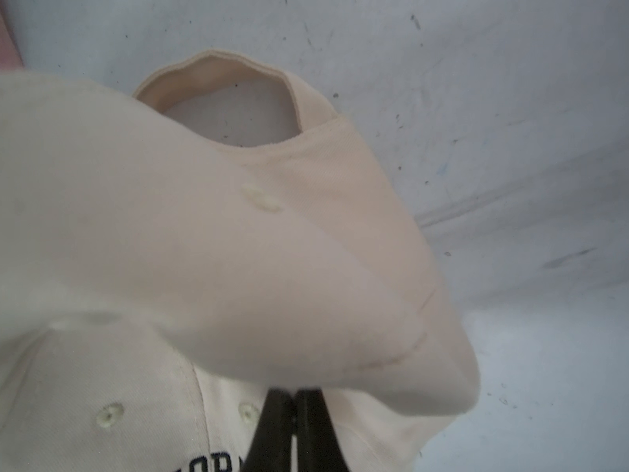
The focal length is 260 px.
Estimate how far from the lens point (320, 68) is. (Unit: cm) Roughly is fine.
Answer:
about 10 cm
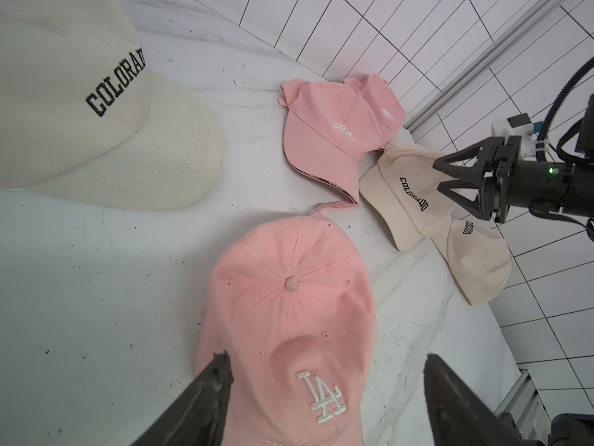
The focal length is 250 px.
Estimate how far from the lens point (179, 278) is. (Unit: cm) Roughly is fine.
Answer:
about 23 cm
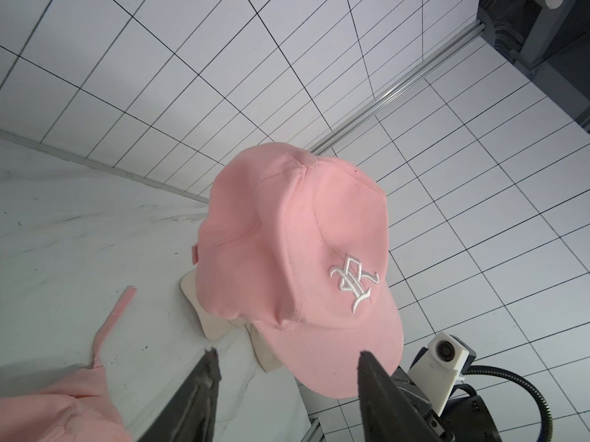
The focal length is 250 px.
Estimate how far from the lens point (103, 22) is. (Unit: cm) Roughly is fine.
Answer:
about 38 cm
